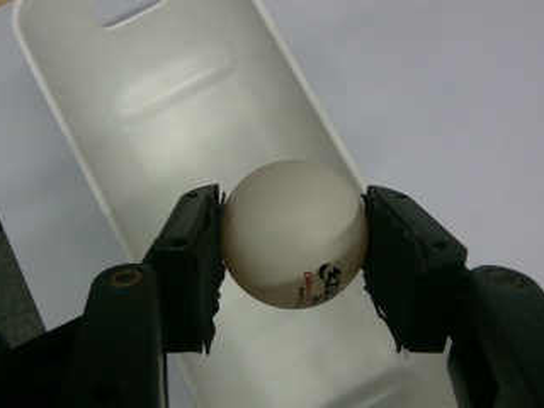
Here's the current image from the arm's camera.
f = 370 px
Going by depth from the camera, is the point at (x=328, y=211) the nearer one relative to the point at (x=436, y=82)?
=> yes
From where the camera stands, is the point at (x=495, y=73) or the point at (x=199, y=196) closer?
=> the point at (x=199, y=196)
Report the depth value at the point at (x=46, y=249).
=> ~0.239 m
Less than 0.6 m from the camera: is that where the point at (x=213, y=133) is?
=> yes
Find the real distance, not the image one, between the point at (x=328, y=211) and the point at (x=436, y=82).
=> ~0.197 m
